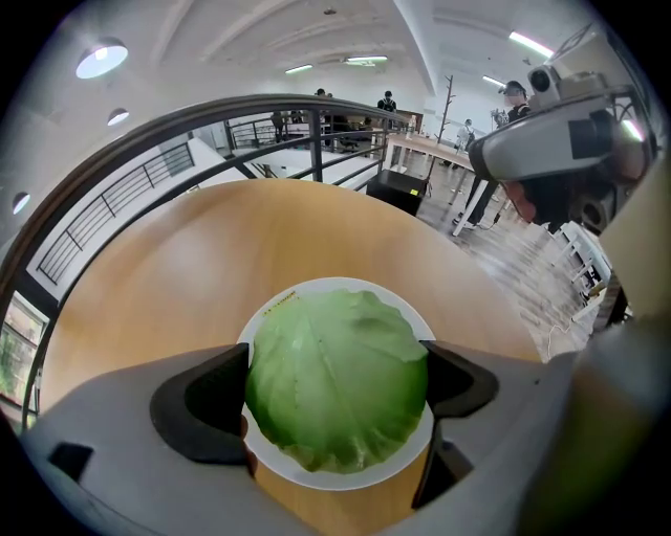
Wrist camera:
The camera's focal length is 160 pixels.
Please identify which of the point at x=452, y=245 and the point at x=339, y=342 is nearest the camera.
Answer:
The point at x=339, y=342
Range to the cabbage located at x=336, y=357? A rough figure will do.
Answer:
66 millimeters
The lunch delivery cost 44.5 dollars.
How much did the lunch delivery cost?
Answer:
The lunch delivery cost 44.5 dollars.
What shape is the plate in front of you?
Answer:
Round
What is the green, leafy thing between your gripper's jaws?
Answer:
It looks like a cabbage.
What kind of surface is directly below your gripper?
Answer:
A wooden tabletop
